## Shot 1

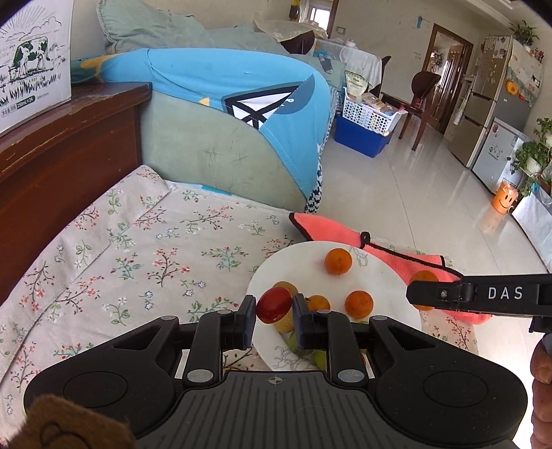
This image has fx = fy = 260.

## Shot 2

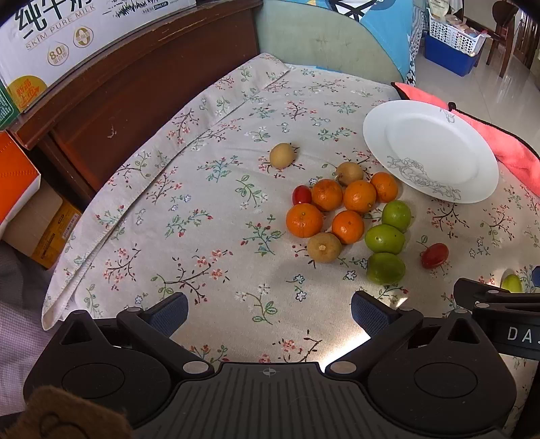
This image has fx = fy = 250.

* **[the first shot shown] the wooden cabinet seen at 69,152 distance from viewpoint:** 0.23m
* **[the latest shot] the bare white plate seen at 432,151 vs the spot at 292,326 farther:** The bare white plate seen at 432,151
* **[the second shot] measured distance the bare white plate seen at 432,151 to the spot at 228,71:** 0.37m
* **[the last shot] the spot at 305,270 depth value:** 0.22m
